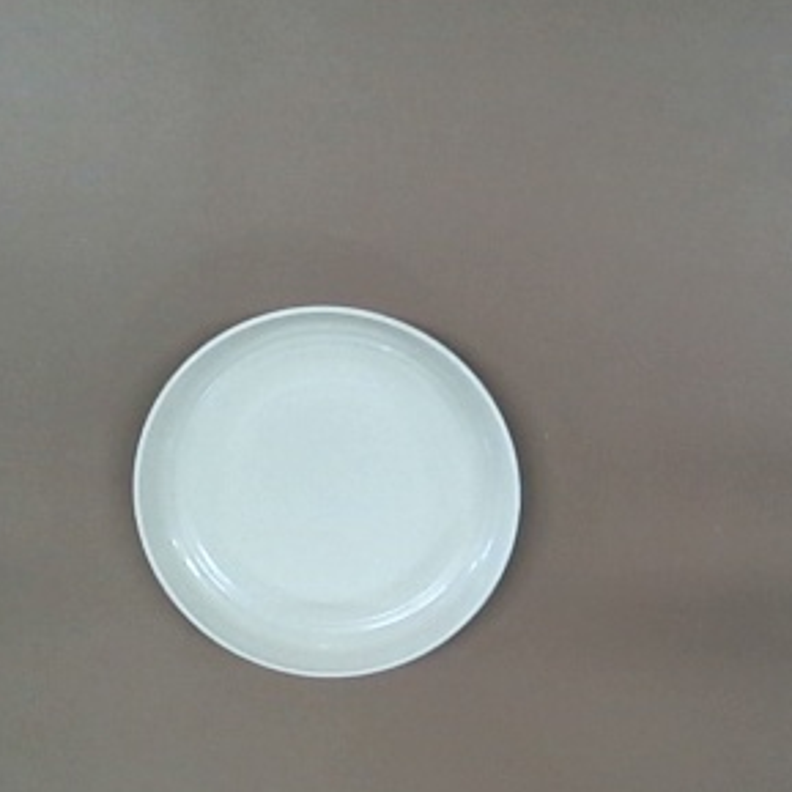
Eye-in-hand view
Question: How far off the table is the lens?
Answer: 55.6 centimetres.

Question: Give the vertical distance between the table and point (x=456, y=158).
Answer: 0.0 centimetres.

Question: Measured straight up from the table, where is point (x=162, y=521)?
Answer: 1.7 centimetres.

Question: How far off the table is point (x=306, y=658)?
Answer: 1.7 centimetres.

